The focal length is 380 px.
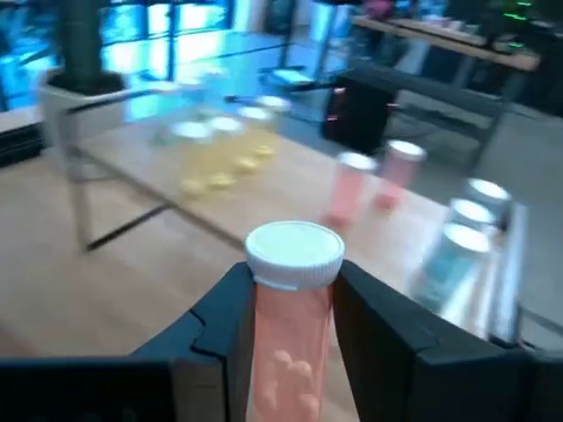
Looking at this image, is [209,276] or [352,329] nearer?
[352,329]

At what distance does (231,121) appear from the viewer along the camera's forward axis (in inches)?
13.12

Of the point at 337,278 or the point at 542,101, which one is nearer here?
the point at 337,278

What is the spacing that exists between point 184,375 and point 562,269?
101.75 inches

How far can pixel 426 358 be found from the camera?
0.194 ft

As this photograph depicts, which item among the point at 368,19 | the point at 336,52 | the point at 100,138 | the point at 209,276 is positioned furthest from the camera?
the point at 336,52

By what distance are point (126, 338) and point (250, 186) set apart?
0.643 feet

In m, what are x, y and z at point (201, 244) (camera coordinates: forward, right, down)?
(0.504, -0.108, 0.045)

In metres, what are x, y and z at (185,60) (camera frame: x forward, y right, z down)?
(3.694, -0.947, -1.490)

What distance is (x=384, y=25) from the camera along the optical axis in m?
2.407

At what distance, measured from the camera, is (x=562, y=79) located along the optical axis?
3378mm

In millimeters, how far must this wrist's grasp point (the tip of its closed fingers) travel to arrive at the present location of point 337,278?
16

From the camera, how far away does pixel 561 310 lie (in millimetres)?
1828

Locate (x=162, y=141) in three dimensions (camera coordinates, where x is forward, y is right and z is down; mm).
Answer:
(412, -132, -77)

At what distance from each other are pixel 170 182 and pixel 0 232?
27.1 cm

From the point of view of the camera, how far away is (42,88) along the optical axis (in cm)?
48.8

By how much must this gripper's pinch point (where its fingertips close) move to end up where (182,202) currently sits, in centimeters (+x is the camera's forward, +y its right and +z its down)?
(21.8, -9.1, -2.6)

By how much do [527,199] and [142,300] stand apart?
9.684 ft

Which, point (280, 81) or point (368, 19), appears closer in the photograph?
point (368, 19)

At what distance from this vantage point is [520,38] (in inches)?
92.55

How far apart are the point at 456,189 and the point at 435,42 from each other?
0.952m

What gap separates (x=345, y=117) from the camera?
2854 mm

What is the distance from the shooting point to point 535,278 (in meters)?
1.993

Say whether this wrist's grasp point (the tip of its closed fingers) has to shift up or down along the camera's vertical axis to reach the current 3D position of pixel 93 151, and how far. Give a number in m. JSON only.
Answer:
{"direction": "up", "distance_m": 0.077}

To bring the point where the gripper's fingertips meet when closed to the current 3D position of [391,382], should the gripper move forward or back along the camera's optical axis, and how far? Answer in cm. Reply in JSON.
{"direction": "back", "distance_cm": 4.1}

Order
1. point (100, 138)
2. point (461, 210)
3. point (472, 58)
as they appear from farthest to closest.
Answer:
point (472, 58)
point (100, 138)
point (461, 210)

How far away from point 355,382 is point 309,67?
4.112 meters
